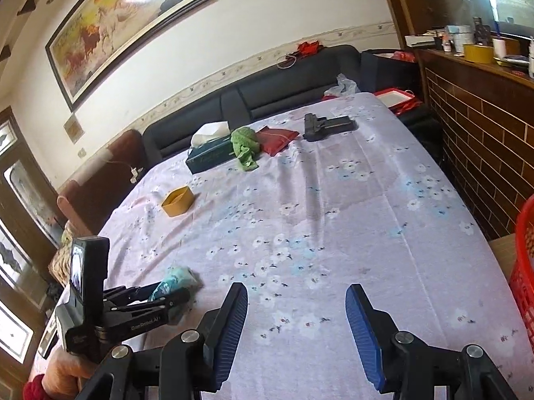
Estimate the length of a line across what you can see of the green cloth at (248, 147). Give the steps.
True size ≈ 6.3 cm
Opposite edges: (234, 153), (259, 143)
Apparent size = √((259 - 234)² + (153 - 143)²) = 27 px
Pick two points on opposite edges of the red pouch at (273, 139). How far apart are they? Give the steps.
True size ≈ 8.4 cm
Opposite edges: (260, 146), (292, 130)
Apparent size = √((292 - 260)² + (146 - 130)²) = 36 px
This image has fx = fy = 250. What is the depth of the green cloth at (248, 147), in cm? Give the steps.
Distance = focal length · true size / apparent size = 250 · 6.3 / 27 = 58.3 cm
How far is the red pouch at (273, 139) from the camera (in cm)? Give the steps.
Distance = focal length · true size / apparent size = 250 · 8.4 / 36 = 58.3 cm
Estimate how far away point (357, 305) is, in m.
0.099
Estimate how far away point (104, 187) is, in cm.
144.9
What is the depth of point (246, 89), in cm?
145.0
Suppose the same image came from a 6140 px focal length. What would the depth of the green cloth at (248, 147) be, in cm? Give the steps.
Distance = focal length · true size / apparent size = 6140 · 6.3 / 27 = 1432.7 cm
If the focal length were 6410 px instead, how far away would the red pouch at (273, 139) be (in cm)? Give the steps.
Distance = focal length · true size / apparent size = 6410 · 8.4 / 36 = 1495.7 cm
